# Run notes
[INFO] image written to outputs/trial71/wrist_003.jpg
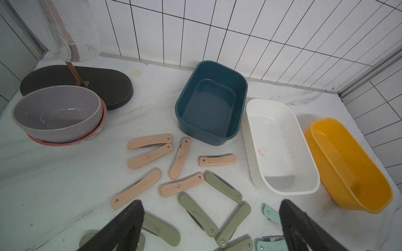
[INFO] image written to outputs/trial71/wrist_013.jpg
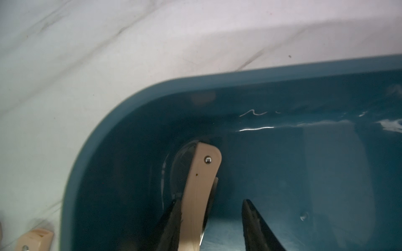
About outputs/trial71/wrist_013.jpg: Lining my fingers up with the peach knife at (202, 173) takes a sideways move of 0.4 centimetres to the left.
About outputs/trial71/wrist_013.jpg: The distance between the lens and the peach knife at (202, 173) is 9.6 centimetres.
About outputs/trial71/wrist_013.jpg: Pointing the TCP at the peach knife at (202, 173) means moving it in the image up.
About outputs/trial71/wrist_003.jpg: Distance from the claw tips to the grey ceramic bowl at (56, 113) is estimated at 35.4 centimetres.
